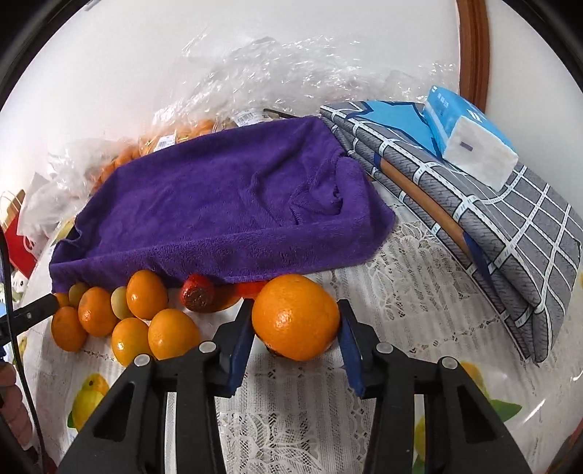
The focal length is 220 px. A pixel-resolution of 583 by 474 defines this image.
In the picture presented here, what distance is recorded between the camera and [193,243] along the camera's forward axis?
12.4cm

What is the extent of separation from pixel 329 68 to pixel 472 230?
1.180ft

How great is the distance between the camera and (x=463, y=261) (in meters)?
0.127

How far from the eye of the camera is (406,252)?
14.6cm

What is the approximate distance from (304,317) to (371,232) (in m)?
0.068

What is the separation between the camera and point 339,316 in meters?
0.101

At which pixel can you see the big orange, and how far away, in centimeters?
(295, 317), 9.1 centimeters

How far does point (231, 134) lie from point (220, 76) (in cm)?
18.2

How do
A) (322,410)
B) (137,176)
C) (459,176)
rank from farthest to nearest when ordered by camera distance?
(137,176), (459,176), (322,410)

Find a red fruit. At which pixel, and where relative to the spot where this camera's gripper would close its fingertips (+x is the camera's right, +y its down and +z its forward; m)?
(199, 295), offset (-0.060, -0.007, -0.004)

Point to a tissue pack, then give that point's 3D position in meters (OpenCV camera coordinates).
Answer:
[470,142], at (0.167, -0.101, 0.148)

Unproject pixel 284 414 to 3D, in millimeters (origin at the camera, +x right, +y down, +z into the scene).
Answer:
(-6, 85, 91)

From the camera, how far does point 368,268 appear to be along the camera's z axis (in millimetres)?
142

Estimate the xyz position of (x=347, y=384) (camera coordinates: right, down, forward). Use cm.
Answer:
(2.7, 7.0, 9.8)

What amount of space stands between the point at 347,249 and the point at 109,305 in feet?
0.580

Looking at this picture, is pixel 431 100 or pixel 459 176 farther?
pixel 431 100

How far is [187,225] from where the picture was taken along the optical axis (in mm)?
186

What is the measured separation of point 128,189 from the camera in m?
0.256

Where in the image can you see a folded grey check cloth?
(510, 226)

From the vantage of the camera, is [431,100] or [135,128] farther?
[135,128]

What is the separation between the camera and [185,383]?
54 mm
